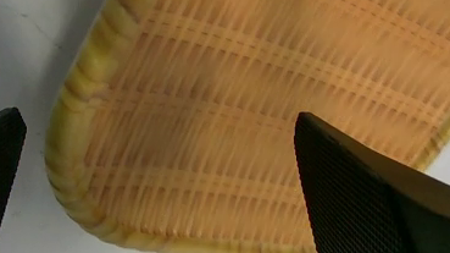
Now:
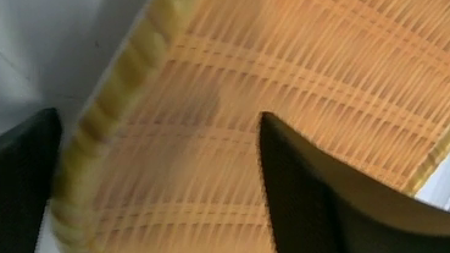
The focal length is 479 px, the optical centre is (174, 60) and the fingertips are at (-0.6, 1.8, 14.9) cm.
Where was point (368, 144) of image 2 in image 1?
[366, 127]
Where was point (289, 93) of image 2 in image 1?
[274, 72]
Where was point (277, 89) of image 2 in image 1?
[261, 68]
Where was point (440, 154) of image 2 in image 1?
[442, 139]
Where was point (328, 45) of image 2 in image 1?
[310, 27]
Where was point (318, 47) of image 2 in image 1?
[299, 28]
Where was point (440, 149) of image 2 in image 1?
[442, 134]
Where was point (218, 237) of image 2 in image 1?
[212, 206]
